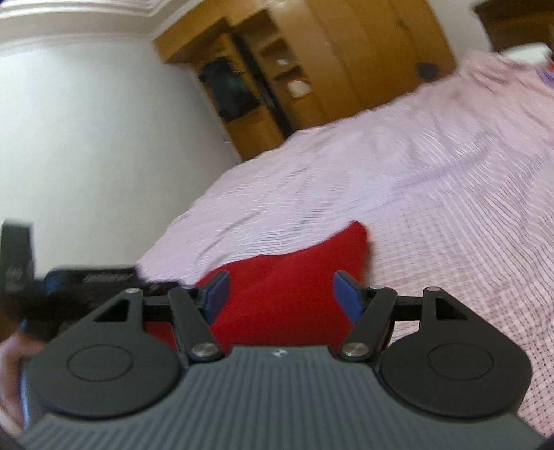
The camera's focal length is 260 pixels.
> Is the white wall at x=87, y=138 nearer than 0.8 m to the camera or not?
Nope
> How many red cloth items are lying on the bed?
There is one red cloth item on the bed.
> What's the camera depth reading for point x=327, y=407 (metres)?
0.04 m
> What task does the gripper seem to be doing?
It seems to be handling or picking up a red cloth on a bed.
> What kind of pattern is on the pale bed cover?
A small, scattered floral-like print
